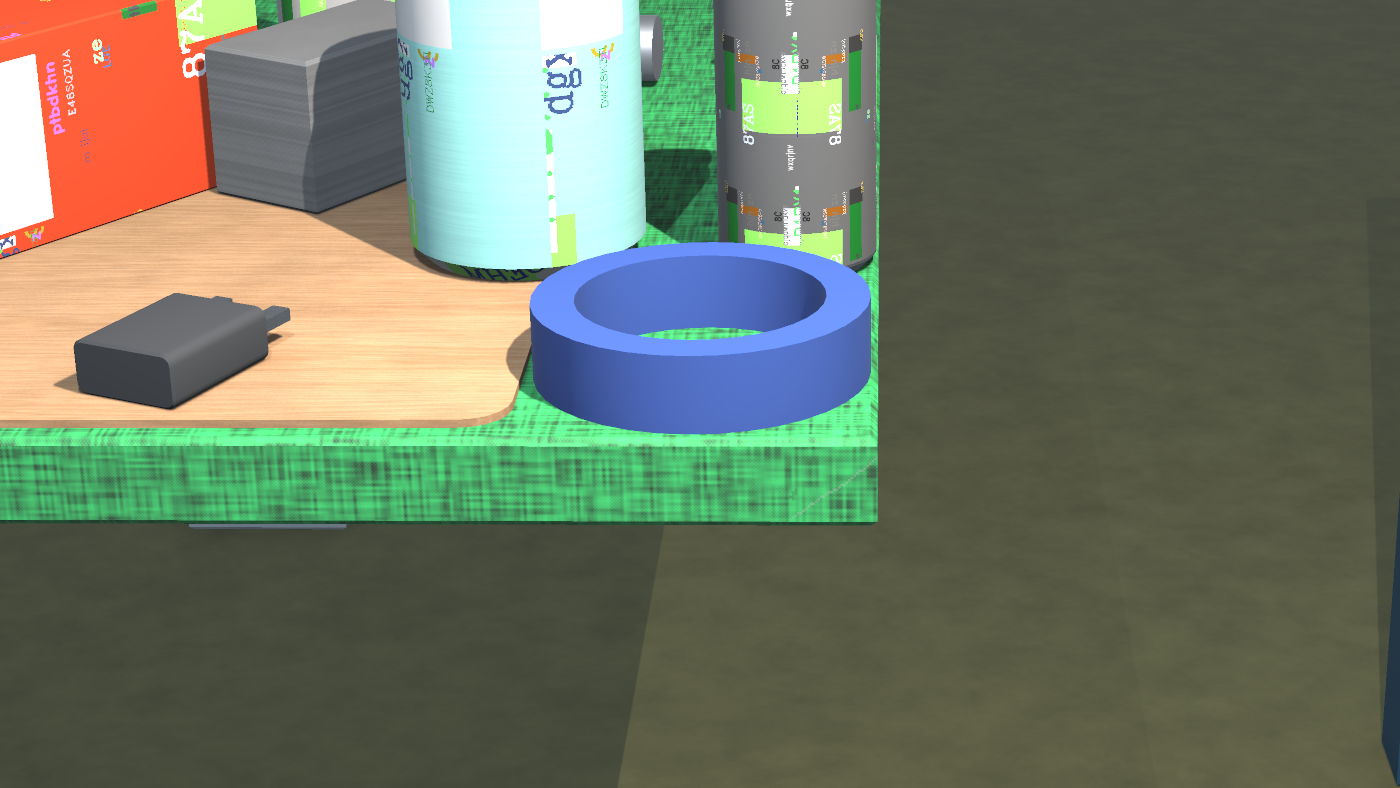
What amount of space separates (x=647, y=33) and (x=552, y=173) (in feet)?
0.81

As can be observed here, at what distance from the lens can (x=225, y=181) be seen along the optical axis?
1.02 m

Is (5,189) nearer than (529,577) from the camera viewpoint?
Yes

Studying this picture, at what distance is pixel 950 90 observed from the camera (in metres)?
4.60

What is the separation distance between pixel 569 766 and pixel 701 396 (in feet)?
5.74

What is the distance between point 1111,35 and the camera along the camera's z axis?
16.128 feet

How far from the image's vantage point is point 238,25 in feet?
3.35

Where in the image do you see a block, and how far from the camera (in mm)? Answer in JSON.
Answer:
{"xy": [309, 108], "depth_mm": 980}

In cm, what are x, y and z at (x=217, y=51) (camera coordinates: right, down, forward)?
(-17.2, -12.2, 99.8)

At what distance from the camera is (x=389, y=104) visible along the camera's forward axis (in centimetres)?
101.4

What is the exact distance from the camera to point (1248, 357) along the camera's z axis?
11.239 feet

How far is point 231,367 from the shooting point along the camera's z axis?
84.1 centimetres

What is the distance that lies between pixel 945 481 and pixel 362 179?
212.6 centimetres

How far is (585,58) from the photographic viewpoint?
2.943ft

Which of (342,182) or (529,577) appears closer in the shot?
(342,182)

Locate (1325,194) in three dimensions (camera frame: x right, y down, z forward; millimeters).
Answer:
(901, -288, 4029)

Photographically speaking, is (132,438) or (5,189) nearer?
(132,438)

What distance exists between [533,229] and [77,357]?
0.521ft
